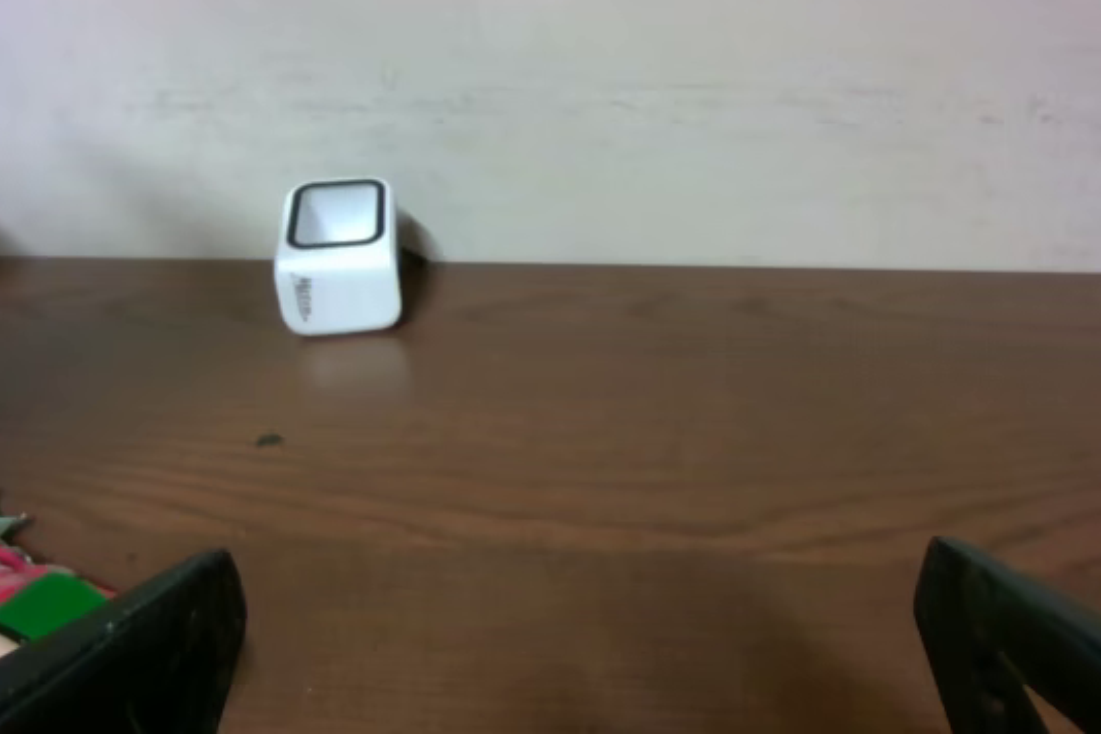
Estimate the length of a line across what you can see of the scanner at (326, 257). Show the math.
Real span ≈ 8.9 cm
Opposite edges: (275, 261), (400, 253)
Apparent span = √((400 - 275)² + (261 - 253)²) = 125 px
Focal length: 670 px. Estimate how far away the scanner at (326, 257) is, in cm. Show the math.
Distance = focal length · real span / apparent span = 670 · 8.9 / 125 = 47.7 cm
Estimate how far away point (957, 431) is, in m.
0.392
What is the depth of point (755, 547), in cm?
32.0
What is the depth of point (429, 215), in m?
0.604
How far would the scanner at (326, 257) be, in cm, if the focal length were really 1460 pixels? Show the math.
Distance = focal length · real span / apparent span = 1460 · 8.9 / 125 = 104.0 cm
